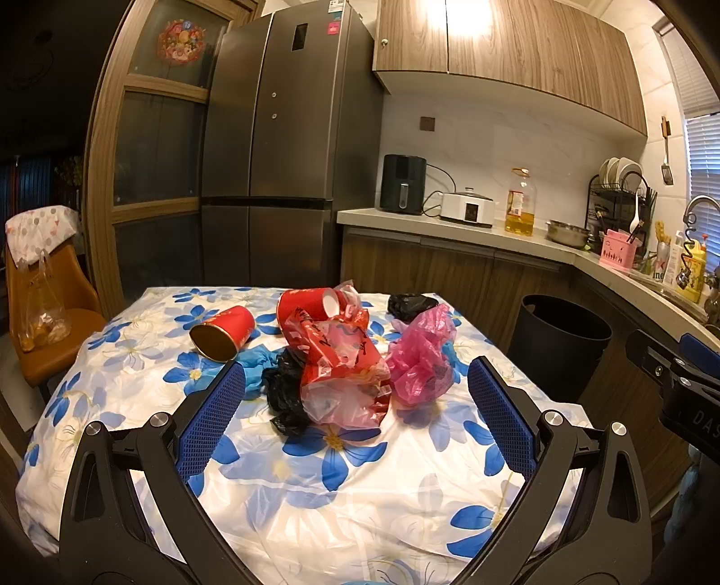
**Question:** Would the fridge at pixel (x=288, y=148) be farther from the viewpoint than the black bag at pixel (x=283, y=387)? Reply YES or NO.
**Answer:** YES.

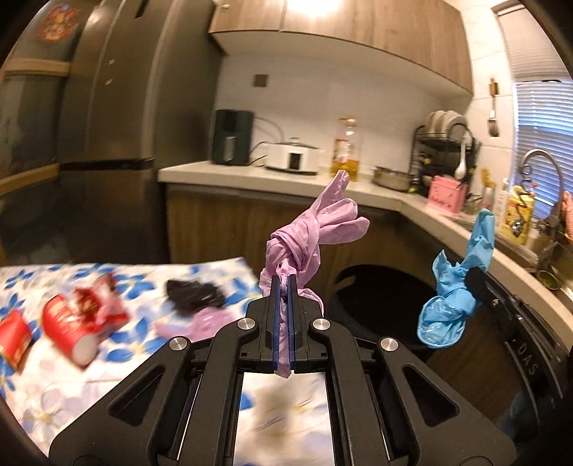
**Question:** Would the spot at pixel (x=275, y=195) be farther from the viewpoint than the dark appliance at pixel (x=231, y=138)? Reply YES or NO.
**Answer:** NO.

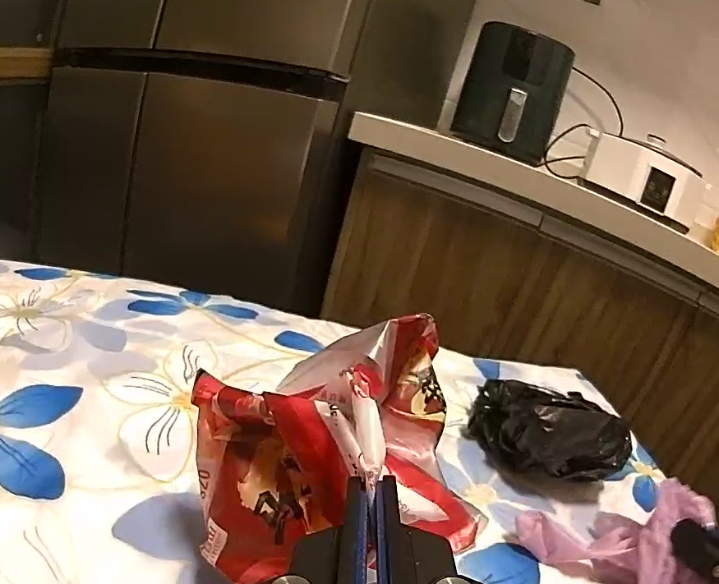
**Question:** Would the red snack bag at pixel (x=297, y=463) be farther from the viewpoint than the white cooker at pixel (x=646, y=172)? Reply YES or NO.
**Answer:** NO.

